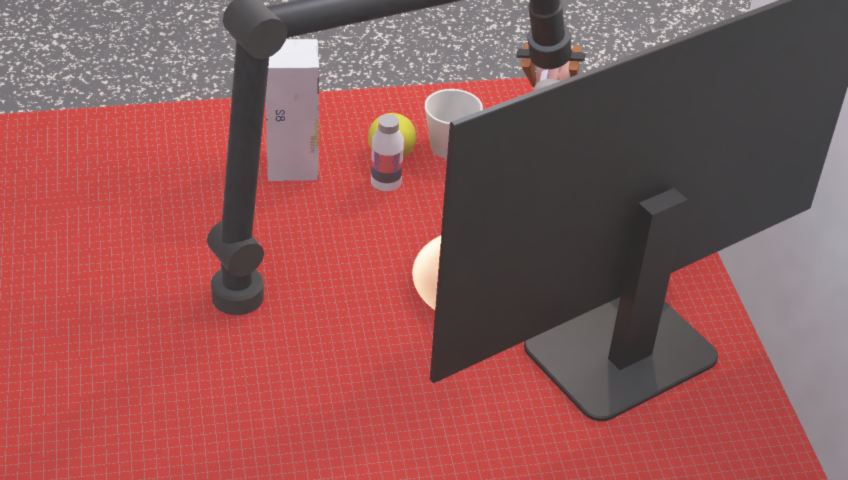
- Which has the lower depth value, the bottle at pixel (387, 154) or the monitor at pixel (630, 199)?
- the monitor
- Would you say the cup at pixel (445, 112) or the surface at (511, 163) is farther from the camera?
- the cup at pixel (445, 112)
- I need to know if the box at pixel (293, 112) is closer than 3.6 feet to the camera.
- no
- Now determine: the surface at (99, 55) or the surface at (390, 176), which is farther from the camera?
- the surface at (99, 55)
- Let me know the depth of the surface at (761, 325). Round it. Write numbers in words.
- eight feet
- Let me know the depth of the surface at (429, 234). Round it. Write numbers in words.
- seven feet
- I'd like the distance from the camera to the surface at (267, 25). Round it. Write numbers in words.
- five feet
